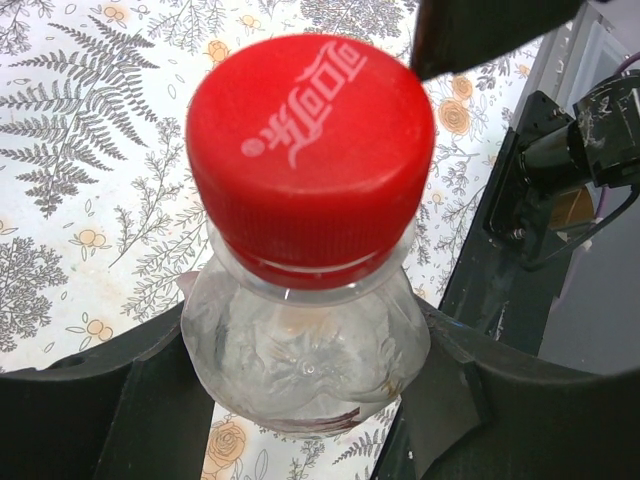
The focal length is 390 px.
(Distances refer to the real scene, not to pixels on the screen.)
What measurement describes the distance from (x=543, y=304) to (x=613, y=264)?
0.128 meters

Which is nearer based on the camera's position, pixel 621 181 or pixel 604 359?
pixel 621 181

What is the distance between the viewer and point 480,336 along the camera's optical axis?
0.092m

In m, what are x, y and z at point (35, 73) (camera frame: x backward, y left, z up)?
(-0.272, 0.194, 0.119)

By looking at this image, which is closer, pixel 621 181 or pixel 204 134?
pixel 204 134

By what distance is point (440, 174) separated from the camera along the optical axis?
0.381m

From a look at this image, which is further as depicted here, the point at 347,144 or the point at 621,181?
the point at 621,181

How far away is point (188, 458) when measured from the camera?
0.103 metres

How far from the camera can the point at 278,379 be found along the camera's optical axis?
0.070 m

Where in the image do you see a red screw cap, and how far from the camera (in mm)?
(305, 160), 39 mm

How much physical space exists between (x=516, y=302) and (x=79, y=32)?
44.2cm

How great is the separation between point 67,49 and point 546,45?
1.714 feet

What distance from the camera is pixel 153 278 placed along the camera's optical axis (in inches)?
10.75

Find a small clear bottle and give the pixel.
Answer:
[300,350]

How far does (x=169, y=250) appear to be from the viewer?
0.920ft

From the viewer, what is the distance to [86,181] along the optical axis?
0.270 metres

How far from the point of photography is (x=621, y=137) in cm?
30.8

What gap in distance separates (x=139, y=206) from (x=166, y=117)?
73 millimetres

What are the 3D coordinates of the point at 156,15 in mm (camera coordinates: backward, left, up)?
(-311, 125, 183)
